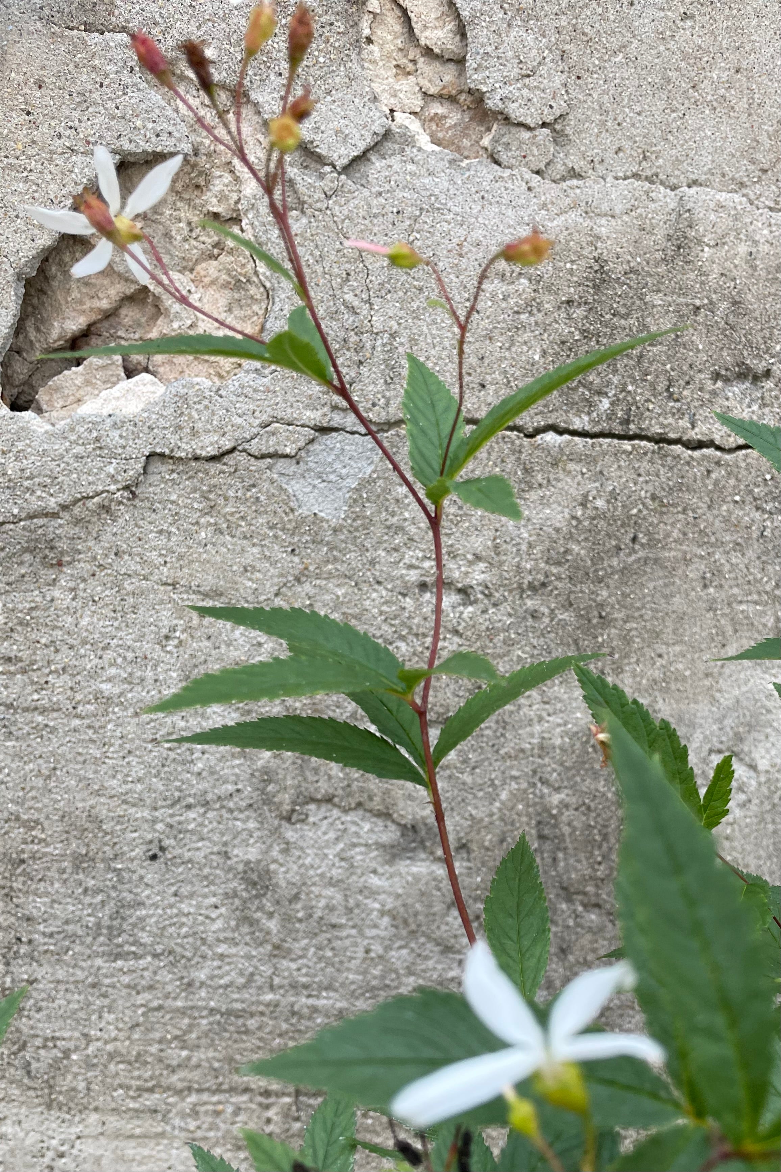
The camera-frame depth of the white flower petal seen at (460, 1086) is 13.9 centimeters.
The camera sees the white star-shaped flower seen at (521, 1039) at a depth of 14.4 centimeters.
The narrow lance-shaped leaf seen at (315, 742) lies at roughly 27.9 centimeters from the camera.
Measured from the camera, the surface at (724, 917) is 15.1 centimeters away.
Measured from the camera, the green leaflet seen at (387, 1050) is 16.4 centimeters away.
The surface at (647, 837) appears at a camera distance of 15.3 centimeters.
